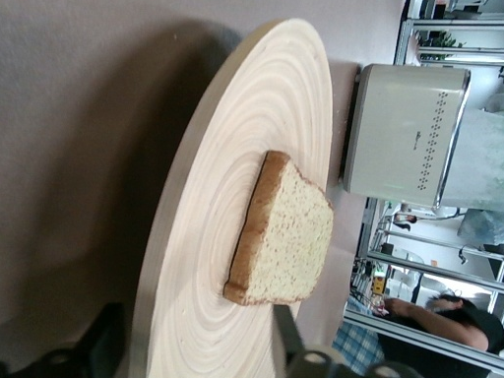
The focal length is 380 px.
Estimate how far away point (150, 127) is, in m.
0.188
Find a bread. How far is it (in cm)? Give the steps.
Location: (287, 231)
Edge pixels: (265, 302), (303, 177)
Apparent size = √((303 - 265)² + (302 - 177)²) = 131 px
Physical size ≈ 10.7 cm
Distance from the camera = focal length · physical size / apparent size = 380 · 10.7 / 131 = 31.0 cm
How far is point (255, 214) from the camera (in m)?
0.283
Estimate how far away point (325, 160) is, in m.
0.396
